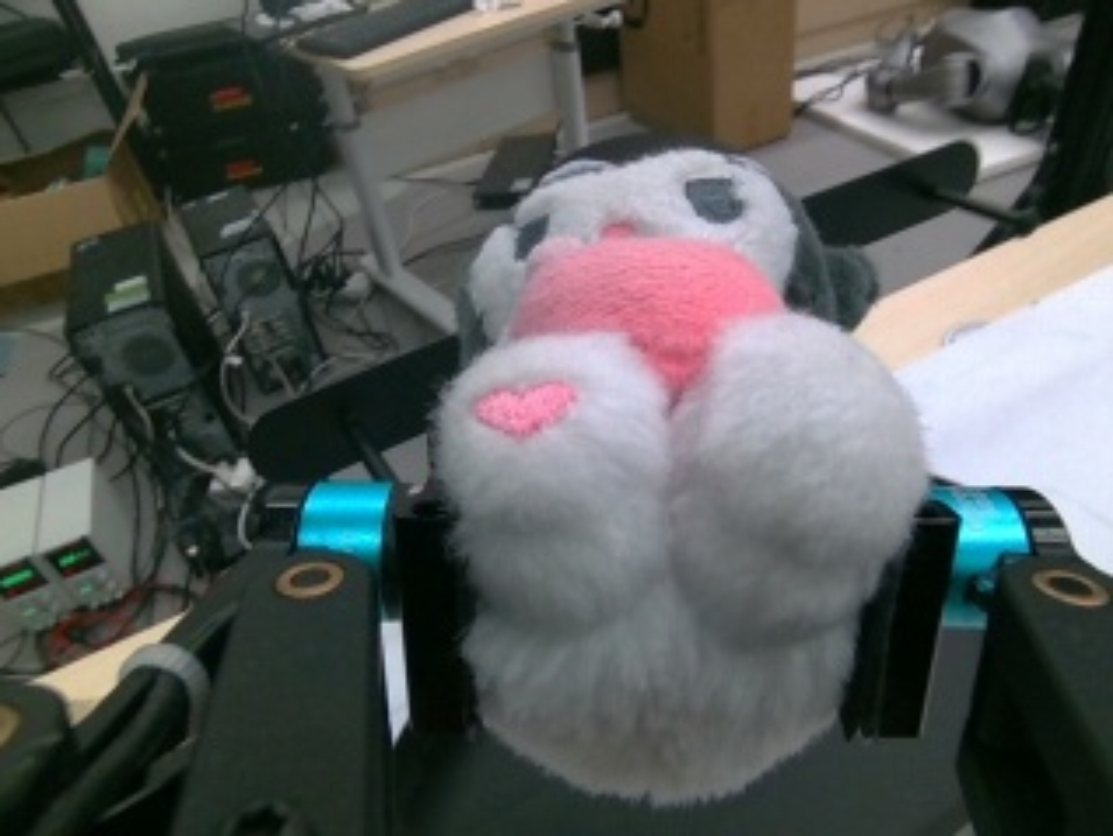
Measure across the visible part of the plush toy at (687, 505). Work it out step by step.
Real span ≈ 7.4 cm
Edges: (635, 140), (728, 791)
Apparent span = √((728 − 635)² + (791 − 140)²) = 658 px
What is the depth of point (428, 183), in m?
2.446
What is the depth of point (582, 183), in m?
0.092
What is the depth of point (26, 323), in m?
2.069
